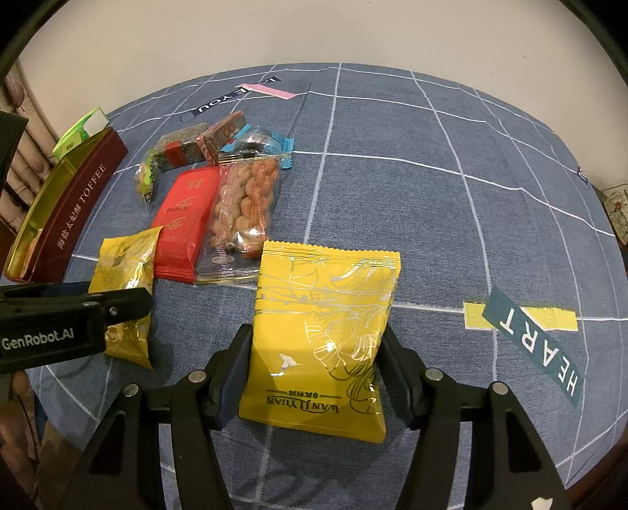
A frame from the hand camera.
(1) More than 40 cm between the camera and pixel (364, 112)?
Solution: No
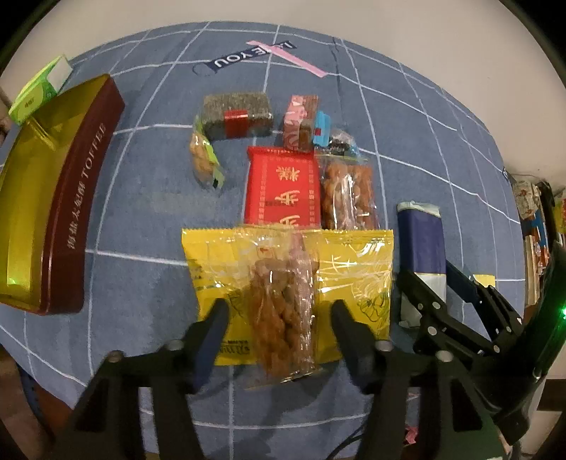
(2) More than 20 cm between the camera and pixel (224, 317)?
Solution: No
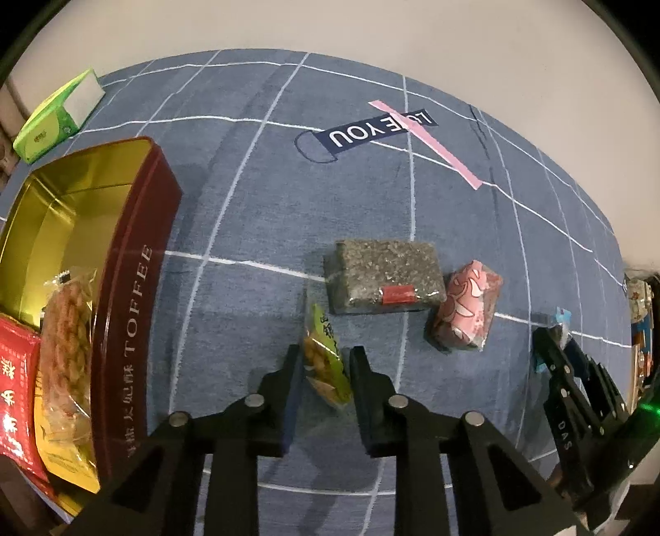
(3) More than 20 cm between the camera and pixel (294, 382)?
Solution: No
